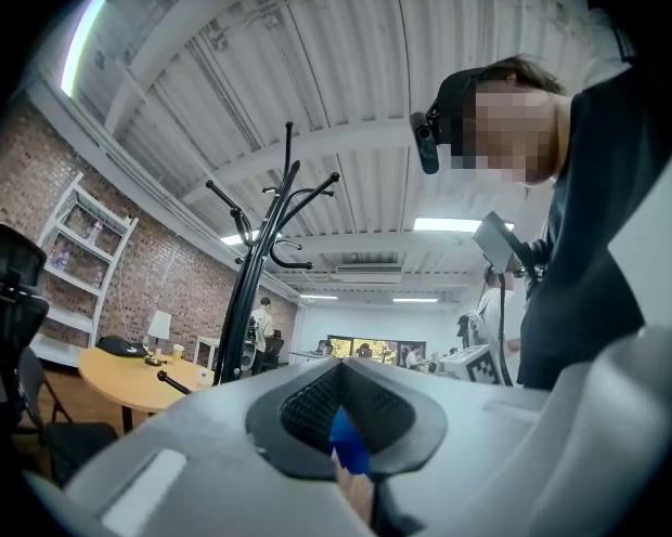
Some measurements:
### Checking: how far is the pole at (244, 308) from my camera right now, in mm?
Somewhere near 322mm.

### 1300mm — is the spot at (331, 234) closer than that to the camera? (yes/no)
No.

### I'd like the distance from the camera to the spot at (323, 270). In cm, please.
I'd estimate 439.4cm.

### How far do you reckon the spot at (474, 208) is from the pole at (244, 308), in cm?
My estimate is 276.7cm.

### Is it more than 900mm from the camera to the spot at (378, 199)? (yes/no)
Yes.

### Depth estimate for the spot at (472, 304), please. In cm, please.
Close to 377.1cm.

